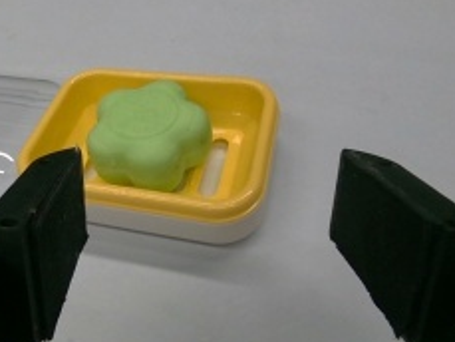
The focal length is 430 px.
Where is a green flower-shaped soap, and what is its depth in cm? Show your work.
Pixel: (150, 134)
Edges: (96, 124), (212, 143)
Span in the image = √((212 - 96)² + (143 - 124)²) = 118 px
True span ≈ 6.0 cm
Distance from the camera = focal length · true span / span in the image = 430 · 6.0 / 118 = 21.9 cm
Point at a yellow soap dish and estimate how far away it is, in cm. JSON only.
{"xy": [253, 150], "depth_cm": 22.5}
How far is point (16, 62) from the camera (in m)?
0.35
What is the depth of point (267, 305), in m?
0.20
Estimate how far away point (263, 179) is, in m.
0.20
